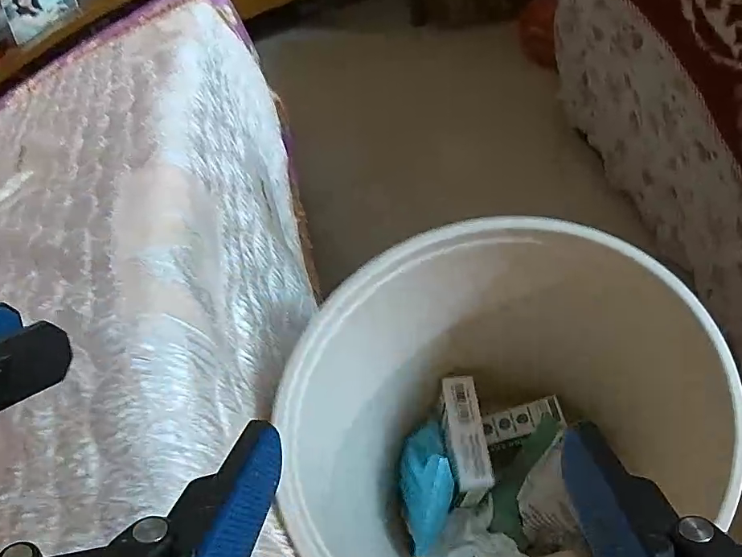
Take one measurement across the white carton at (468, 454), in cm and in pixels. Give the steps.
Real size ≈ 11.1 cm
Edges: (452, 375), (478, 501)
Size in the image = √((478 − 452)² + (501 − 375)²) = 129 px
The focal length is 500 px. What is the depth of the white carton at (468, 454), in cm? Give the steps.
Distance = focal length × real size / size in the image = 500 × 11.1 / 129 = 43.0 cm
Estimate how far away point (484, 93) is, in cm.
103.5
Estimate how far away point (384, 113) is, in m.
1.056
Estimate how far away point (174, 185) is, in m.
0.287
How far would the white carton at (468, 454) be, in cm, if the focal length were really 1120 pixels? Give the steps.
Distance = focal length × real size / size in the image = 1120 × 11.1 / 129 = 96.4 cm
